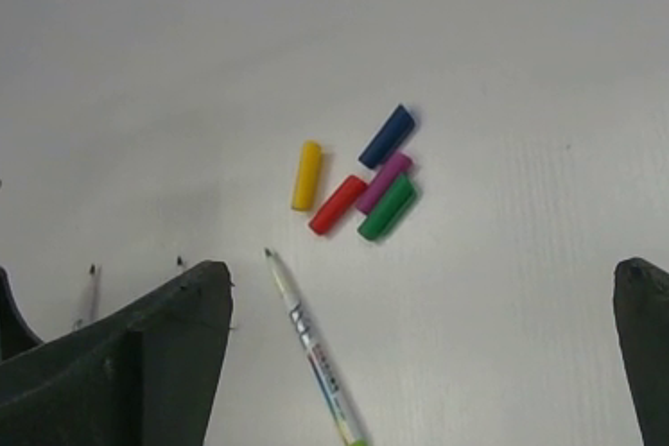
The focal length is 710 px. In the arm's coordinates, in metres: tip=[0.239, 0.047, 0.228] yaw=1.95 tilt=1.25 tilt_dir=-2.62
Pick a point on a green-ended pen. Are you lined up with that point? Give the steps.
Green-ended pen: pixel (332, 387)
Spot straight below the gripper: (599, 363)
Gap right in the image ≈ -0.142 m
Gap up in the image ≈ -0.008 m
Image right, in the arm's axes = (cos(yaw), sin(yaw)) = (cos(1.95), sin(1.95)) = (-0.370, 0.929)
Image up, in the arm's axes = (-sin(yaw), cos(yaw)) = (-0.929, -0.370)
Move = gap right × image right + gap up × image up = -0.142 × (-0.370, 0.929) + (-0.008) × (-0.929, -0.370) = (0.060, -0.129) m
Goal = tip + move = (0.239, 0.047) + (0.060, -0.129) = (0.299, -0.082) m
Length of the move = √(0.060² + (-0.129)²) = 0.142 m
Lined up (within 0.02 m)? 0.142 ≥ 0.02, so no
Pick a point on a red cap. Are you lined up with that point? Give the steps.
Red cap: pixel (352, 188)
Spot straight below the gripper: (599, 363)
Gap right in the image ≈ -0.133 m
Gap up in the image ≈ 0.104 m
Image right, in the arm's axes = (cos(yaw), sin(yaw)) = (cos(1.95), sin(1.95)) = (-0.370, 0.929)
Image up, in the arm's axes = (-sin(yaw), cos(yaw)) = (-0.929, -0.370)
Move = gap right × image right + gap up × image up = -0.133 × (-0.370, 0.929) + 0.104 × (-0.929, -0.370) = (-0.047, -0.162) m
Goal = tip + move = (0.239, 0.047) + (-0.047, -0.162) = (0.192, -0.115) m
Length of the move = √((-0.047)² + (-0.162)²) = 0.169 m
Lined up (within 0.02 m)? 0.169 ≥ 0.02, so no
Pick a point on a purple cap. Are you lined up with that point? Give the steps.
Purple cap: pixel (400, 162)
Spot straight below the gripper: (599, 363)
Gap right in the image ≈ -0.101 m
Gap up in the image ≈ 0.114 m
Image right, in the arm's axes = (cos(yaw), sin(yaw)) = (cos(1.95), sin(1.95)) = (-0.370, 0.929)
Image up, in the arm's axes = (-sin(yaw), cos(yaw)) = (-0.929, -0.370)
Move = gap right × image right + gap up × image up = -0.101 × (-0.370, 0.929) + 0.114 × (-0.929, -0.370) = (-0.069, -0.136) m
Goal = tip + move = (0.239, 0.047) + (-0.069, -0.136) = (0.170, -0.089) m
Length of the move = √((-0.069)² + (-0.136)²) = 0.153 m
Lined up (within 0.02 m)? 0.153 ≥ 0.02, so no
